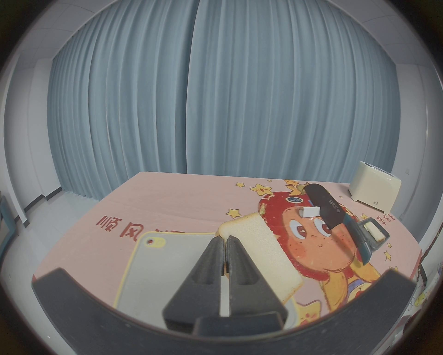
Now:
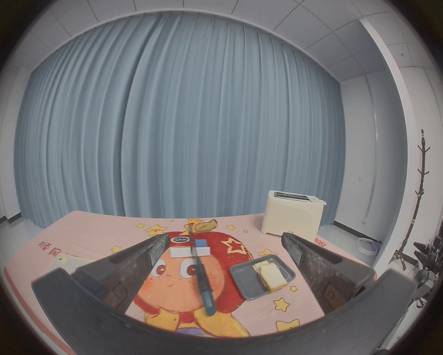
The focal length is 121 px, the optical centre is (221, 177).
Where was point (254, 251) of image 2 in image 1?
[357, 214]
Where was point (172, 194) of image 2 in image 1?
[240, 156]
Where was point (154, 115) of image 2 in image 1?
[222, 70]
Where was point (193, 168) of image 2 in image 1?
[264, 130]
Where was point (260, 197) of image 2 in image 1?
[322, 169]
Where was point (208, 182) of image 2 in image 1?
[278, 146]
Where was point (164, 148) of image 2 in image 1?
[235, 106]
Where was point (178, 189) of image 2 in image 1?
[246, 152]
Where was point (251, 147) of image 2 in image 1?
[321, 114]
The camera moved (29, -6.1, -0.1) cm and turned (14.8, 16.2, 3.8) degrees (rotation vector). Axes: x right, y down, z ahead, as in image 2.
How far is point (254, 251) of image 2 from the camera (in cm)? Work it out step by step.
Match in image 1: (357, 214)
Lens distortion: too large to triangulate
Estimated depth ≈ 35.1 cm
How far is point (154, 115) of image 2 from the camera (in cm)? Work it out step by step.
Match in image 1: (222, 70)
Lens distortion: too large to triangulate
Estimated depth ≈ 84.3 cm
